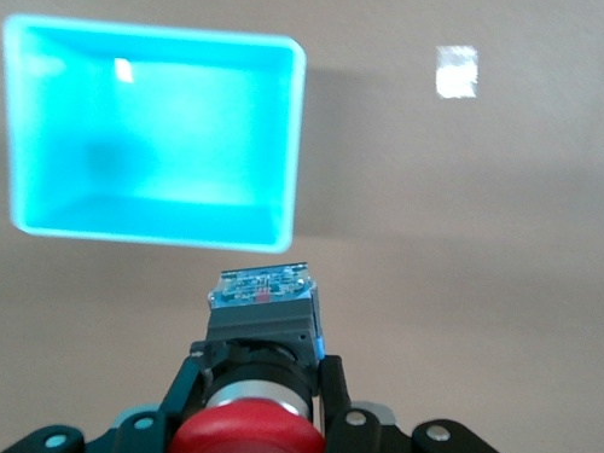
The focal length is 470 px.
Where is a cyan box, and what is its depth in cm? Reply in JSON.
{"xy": [156, 134], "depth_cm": 30.6}
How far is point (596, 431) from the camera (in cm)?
35.4
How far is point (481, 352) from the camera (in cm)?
33.9
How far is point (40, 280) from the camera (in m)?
0.323
